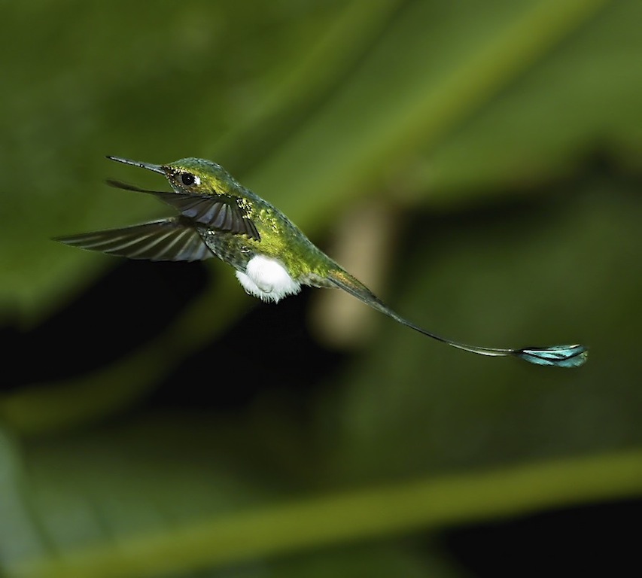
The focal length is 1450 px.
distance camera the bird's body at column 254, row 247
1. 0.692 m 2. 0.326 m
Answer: 2. 0.326 m
